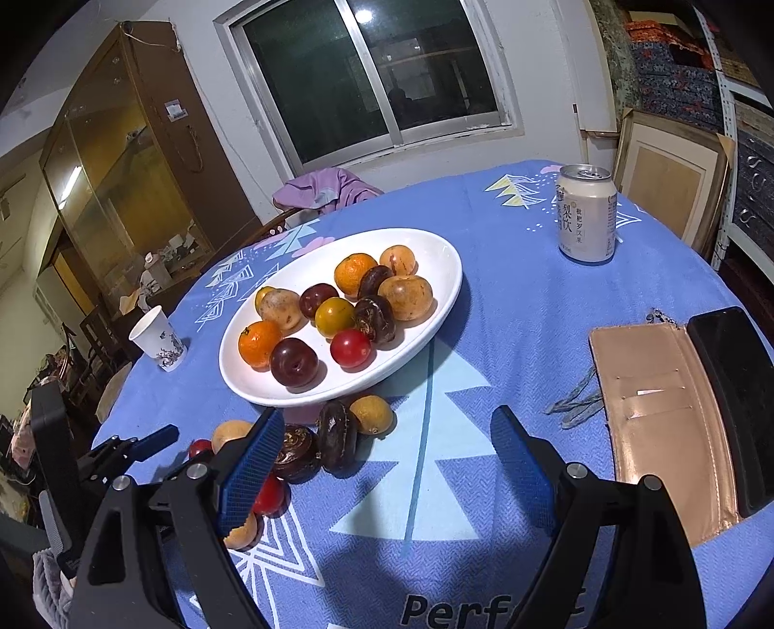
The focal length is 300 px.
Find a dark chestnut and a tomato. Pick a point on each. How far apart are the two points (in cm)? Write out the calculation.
Dark chestnut: at (375, 320), depth ≈ 22.3 cm
Tomato: at (350, 346), depth ≈ 22.3 cm
Offset across the image ≈ 2.7 cm
Depth offset = 22.3 - 22.3 = 0.0 cm
Straight-line distance = √(offset across the image² + depth offset²) = √(2.7² + 0.0²) = 2.7 cm
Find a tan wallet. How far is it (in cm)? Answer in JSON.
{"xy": [632, 359], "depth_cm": 15.6}
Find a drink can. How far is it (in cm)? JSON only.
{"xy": [587, 195], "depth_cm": 20.2}
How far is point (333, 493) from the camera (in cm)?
17.3
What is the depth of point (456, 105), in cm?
108.6
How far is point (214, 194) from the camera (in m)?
1.097
